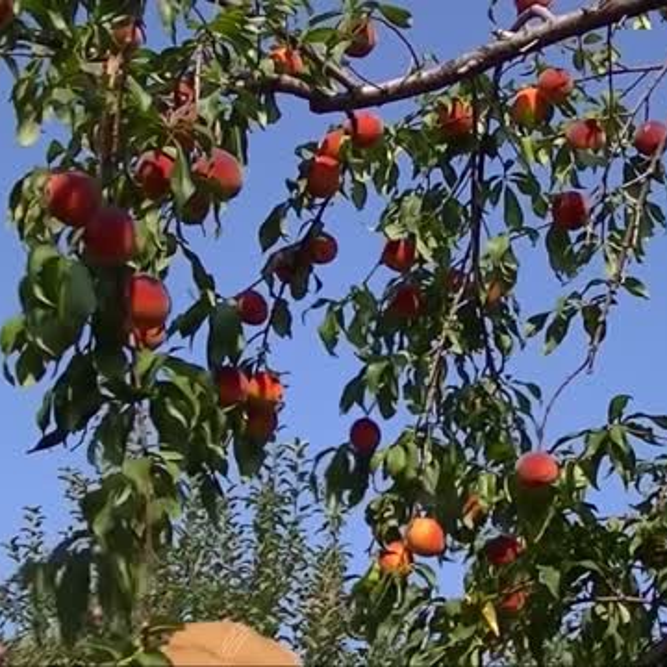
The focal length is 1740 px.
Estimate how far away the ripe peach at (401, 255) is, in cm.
346.3
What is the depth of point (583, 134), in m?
3.609
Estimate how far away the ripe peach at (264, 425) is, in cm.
252.0
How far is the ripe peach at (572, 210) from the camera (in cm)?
352.9
